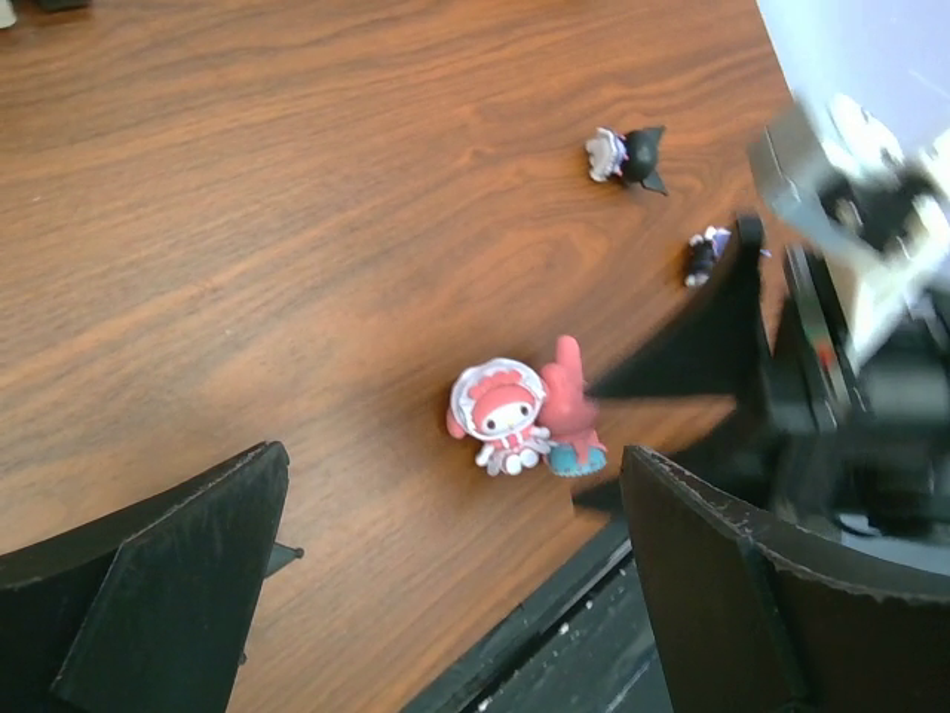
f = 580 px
Lining my fingers up with the pink bunny-eared toy near [499, 394] takes a sideways move of 1.7 centimeters to the right.
The fingertips would draw even with the pink bunny-eared toy near [499, 394] after a forward move of 11.2 centimeters.
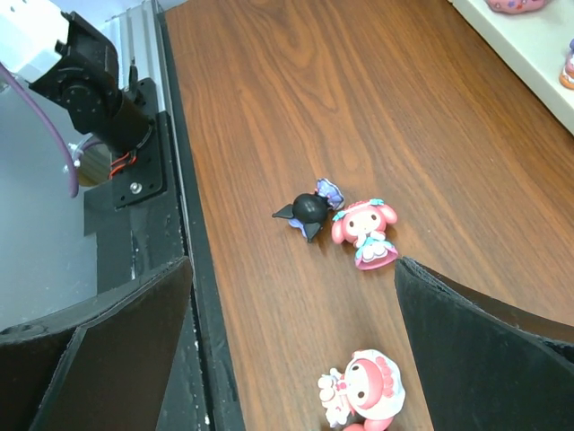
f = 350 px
Lining my fingers up with the pink-and-white toy near [369, 392] takes a sideways move of 5.5 centimeters to the right.
The fingertips would draw even with the pink toy near [360, 224] after a forward move of 10.9 centimeters.
